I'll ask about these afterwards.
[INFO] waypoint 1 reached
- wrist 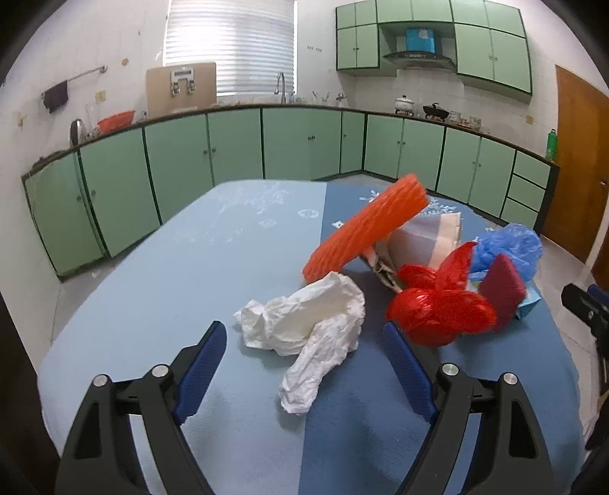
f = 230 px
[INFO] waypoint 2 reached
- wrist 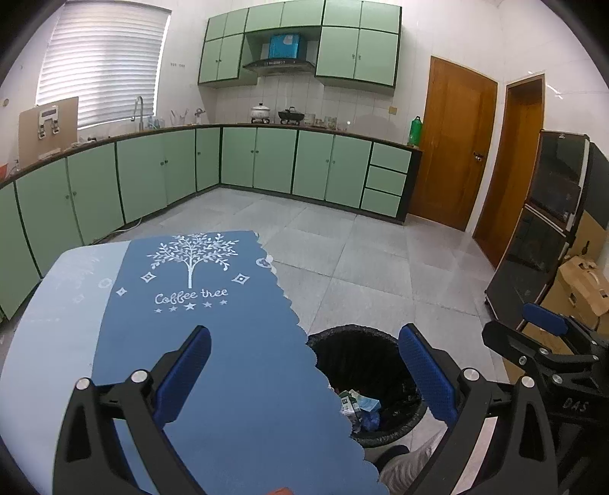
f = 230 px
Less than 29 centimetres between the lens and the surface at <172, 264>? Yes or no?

No

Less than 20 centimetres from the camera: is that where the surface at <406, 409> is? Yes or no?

No

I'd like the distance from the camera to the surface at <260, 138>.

Roughly 213.2 centimetres

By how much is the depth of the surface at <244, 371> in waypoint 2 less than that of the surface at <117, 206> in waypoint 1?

76.3 centimetres

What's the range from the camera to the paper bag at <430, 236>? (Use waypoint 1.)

Roughly 18.8 centimetres

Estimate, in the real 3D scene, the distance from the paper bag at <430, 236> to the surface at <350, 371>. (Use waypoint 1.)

Roughly 13.3 centimetres

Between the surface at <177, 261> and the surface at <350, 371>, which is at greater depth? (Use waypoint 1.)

The surface at <177, 261>

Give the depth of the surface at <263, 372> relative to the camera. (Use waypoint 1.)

Roughly 14.8 centimetres

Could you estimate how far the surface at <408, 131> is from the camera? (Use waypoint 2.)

Roughly 206.9 centimetres

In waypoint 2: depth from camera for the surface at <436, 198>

Roughly 231.7 centimetres

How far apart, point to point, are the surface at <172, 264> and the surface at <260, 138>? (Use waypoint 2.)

Roughly 213.1 centimetres

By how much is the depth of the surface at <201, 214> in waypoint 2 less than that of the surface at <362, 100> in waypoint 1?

68.2 centimetres

